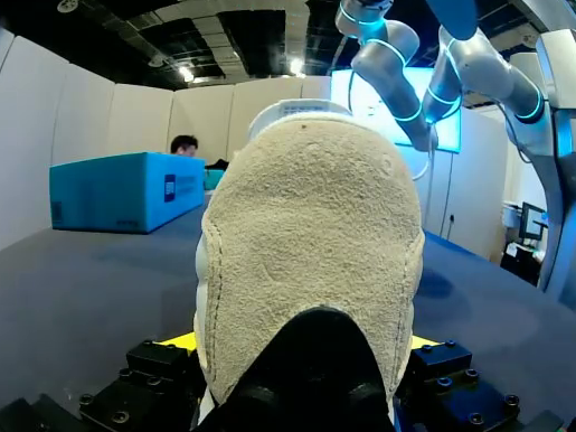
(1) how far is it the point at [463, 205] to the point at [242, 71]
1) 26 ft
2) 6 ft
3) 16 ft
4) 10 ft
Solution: 3) 16 ft
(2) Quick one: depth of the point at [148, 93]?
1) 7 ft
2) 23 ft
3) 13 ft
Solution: 1) 7 ft
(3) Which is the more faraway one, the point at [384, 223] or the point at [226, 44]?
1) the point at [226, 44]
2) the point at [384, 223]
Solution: 1) the point at [226, 44]
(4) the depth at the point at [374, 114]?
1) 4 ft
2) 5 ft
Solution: 2) 5 ft
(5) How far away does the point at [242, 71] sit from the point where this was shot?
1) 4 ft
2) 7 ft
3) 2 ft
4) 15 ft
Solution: 4) 15 ft
